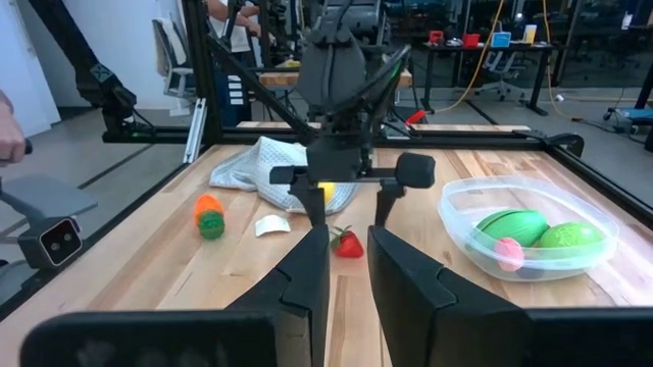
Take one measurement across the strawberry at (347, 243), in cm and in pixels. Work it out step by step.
Real size: about 3.7 cm
Opposite edges: (347, 226), (347, 257)
Size in pixels = 257 - 226 = 31 px
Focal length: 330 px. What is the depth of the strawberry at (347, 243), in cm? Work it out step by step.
Depth = focal length * real size / size in pixels = 330 * 3.7 / 31 = 39.4 cm
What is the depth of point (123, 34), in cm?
346.0
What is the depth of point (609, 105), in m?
3.855
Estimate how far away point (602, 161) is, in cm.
261.8
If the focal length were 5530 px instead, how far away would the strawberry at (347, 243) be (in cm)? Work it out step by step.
Depth = focal length * real size / size in pixels = 5530 * 3.7 / 31 = 660.0 cm
